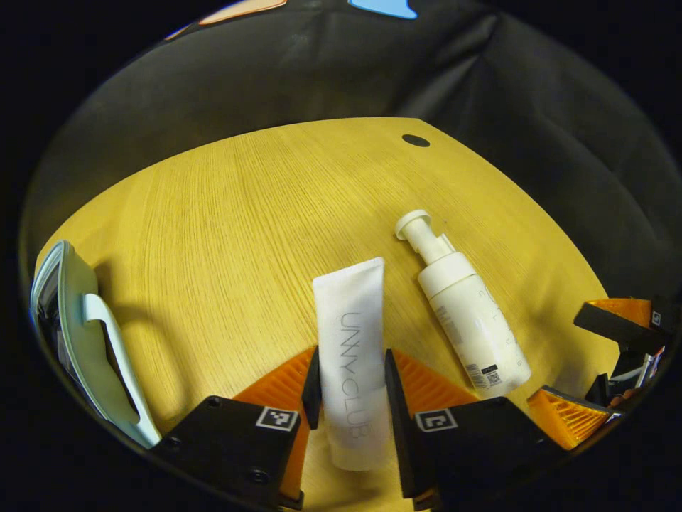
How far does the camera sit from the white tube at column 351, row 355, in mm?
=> Estimated at 125 millimetres.
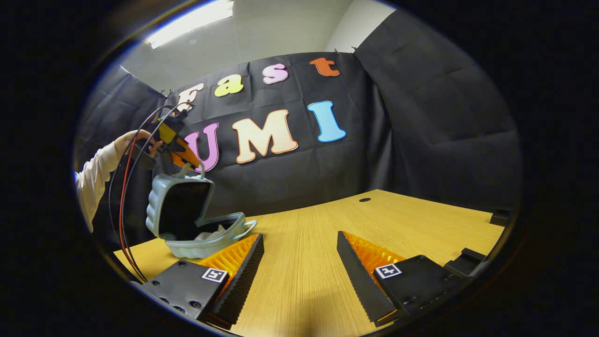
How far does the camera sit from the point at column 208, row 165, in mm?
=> Estimated at 764 millimetres.
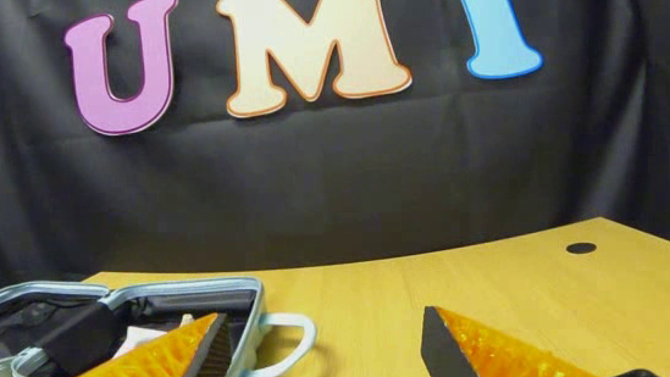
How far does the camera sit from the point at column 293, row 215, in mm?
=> Estimated at 855 millimetres.
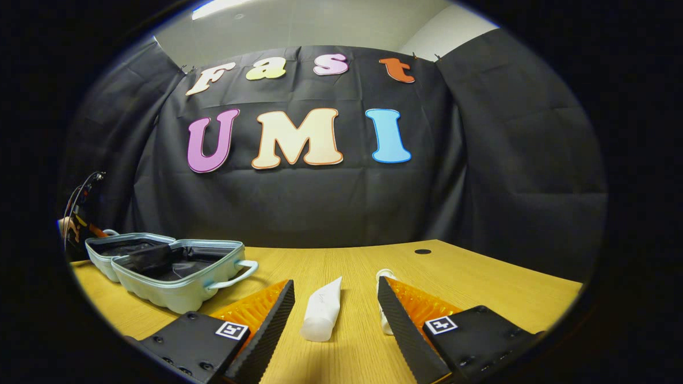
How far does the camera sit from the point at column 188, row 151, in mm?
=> Estimated at 685 millimetres.
